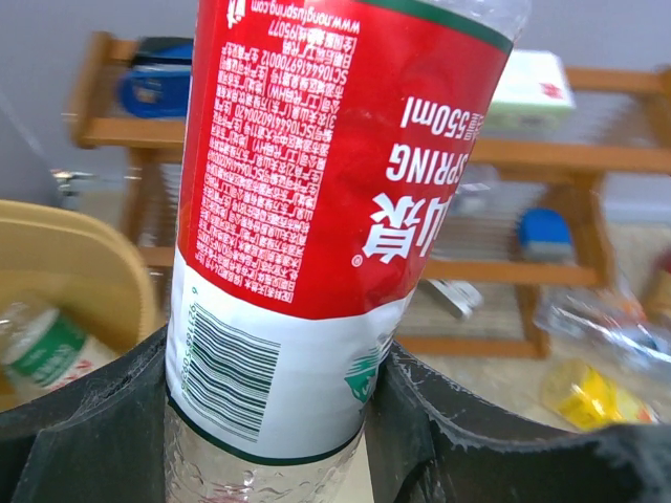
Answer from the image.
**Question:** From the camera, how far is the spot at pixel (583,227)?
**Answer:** around 20 in

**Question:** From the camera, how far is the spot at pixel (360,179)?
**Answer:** around 3 in

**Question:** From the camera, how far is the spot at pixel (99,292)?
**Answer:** around 15 in

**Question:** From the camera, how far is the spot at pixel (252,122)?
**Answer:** around 3 in

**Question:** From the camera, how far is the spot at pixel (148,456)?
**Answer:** around 4 in

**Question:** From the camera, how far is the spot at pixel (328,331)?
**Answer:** around 3 in

